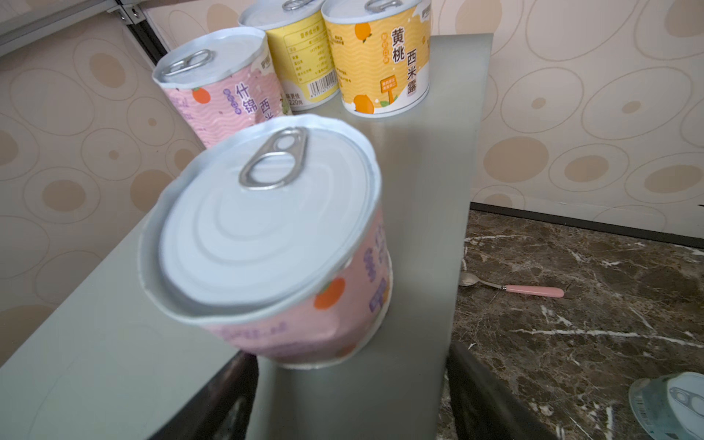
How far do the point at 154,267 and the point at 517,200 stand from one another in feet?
2.064

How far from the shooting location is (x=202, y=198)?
8.1 centimetres

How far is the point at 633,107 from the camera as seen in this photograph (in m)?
0.349

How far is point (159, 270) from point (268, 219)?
1.26 inches

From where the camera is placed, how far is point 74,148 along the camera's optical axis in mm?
483

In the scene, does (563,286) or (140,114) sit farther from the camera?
(140,114)

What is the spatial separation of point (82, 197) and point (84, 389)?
592 mm

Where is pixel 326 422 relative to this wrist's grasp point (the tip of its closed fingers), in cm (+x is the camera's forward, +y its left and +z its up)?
(-0.4, 0.8, -2.0)

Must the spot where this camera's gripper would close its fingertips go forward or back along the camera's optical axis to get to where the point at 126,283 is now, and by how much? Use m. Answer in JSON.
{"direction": "forward", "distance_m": 0.052}

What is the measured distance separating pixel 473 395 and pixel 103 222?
75.2cm

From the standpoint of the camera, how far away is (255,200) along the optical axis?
76 mm

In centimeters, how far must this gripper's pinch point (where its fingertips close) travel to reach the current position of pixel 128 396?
10.2

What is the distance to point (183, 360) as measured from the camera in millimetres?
114

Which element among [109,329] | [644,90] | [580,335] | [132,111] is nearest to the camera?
[109,329]

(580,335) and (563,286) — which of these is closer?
(580,335)

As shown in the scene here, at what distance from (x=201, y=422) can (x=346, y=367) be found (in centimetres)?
5.3

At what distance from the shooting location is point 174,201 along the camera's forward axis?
0.084 meters

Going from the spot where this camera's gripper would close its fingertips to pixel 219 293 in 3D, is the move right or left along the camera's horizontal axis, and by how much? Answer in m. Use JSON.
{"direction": "left", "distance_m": 0.031}

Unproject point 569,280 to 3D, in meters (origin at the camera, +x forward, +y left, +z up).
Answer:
(0.428, -0.380, -0.102)

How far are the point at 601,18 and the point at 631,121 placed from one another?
15.8 cm

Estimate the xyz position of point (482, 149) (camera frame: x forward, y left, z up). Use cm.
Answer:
(48.5, -25.7, 12.7)

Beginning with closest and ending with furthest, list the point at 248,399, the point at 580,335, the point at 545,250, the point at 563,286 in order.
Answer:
1. the point at 248,399
2. the point at 580,335
3. the point at 563,286
4. the point at 545,250

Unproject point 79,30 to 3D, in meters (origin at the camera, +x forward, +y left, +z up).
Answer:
(0.464, 0.512, 0.331)

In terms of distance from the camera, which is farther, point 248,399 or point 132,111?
point 132,111

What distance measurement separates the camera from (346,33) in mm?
157

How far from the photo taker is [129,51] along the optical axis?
53.8 centimetres

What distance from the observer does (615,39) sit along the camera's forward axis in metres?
0.307
